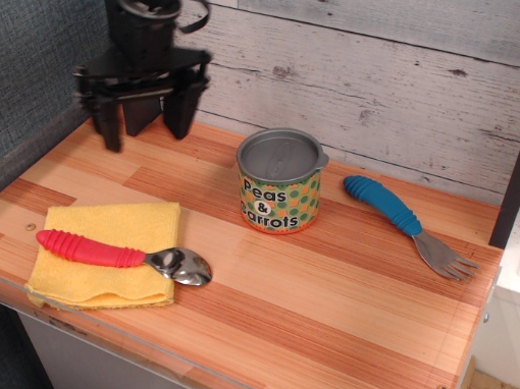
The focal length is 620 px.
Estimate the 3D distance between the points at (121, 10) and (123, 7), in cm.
0.4
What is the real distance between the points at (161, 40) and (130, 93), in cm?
4.7
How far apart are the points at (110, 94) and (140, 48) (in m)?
0.039
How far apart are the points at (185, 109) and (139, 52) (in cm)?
6.4
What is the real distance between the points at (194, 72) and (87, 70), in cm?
8.0
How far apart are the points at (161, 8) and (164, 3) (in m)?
0.004
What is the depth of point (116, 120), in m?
0.438
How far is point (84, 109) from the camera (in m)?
0.428
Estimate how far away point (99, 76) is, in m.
0.413
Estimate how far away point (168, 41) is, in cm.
41.7
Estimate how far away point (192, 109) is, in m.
0.469
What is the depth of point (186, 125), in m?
0.479
